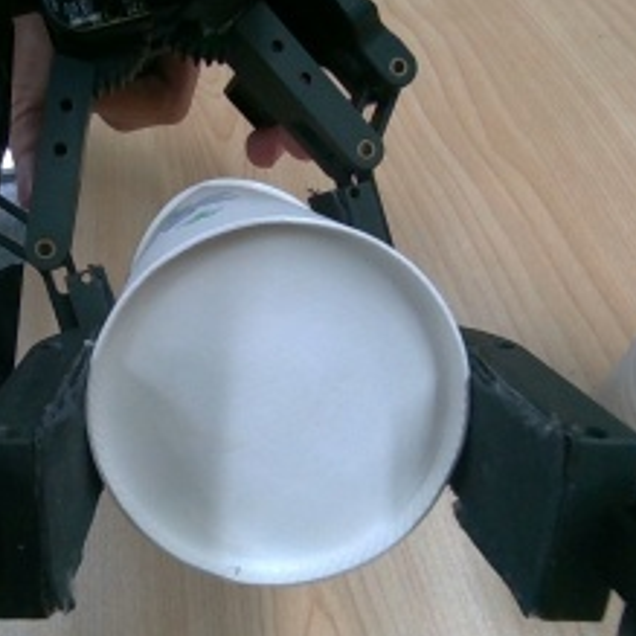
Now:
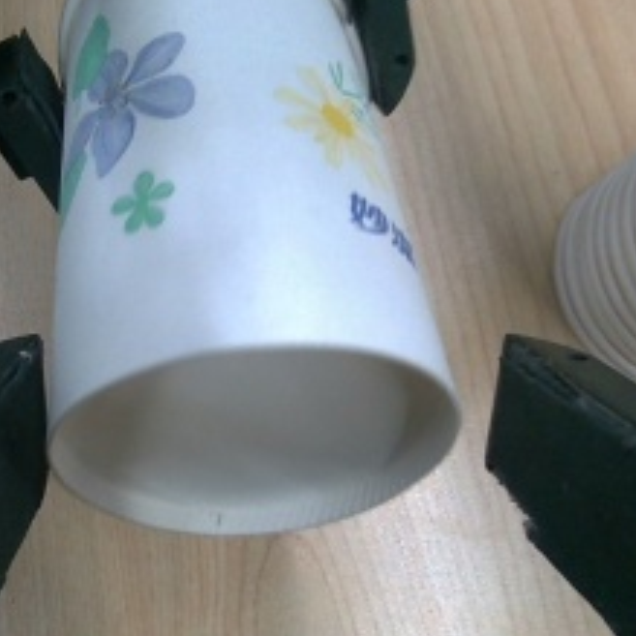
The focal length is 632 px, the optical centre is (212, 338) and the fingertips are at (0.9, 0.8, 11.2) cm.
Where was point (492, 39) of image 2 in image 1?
[498, 268]
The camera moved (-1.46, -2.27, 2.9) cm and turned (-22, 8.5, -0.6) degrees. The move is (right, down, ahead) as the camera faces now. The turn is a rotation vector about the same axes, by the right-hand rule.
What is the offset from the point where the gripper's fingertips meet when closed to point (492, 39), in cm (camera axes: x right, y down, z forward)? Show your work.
In image 1: (498, 268)
Lens distortion: small
Corrected for the turn = (498, 268) rotated by (22, -8.5, 0.6) degrees = (420, 13)
Parallax in x = 420 - 492 = -72 px
Pixels from centre = 420 - 212 = 208 px
Depth = (focal length · move right - pixels from centre · move ahead) / parallax = (632 · (-1.46) - 208 · 2.9) / (-72) = (-922.72 - 603.2) / (-72) = -1525.92 / (-72) = 21.2 cm
Right of the camera = (x - centre x) · depth / focal length = (492 - 212) · 21.2 / 632 = 9.4 cm
Down from the camera = (y - centre y) · depth / focal length = (39 - 338) · 21.2 / 632 = -10.0 cm
From the fingertips = (right, down, depth) - fingertips = (9.4, -10.0, 21.2) - (0.9, 0.8, 11.2) = (8.5, -10.8, 10.0) cm
Would closing now pinch that exact spot? no
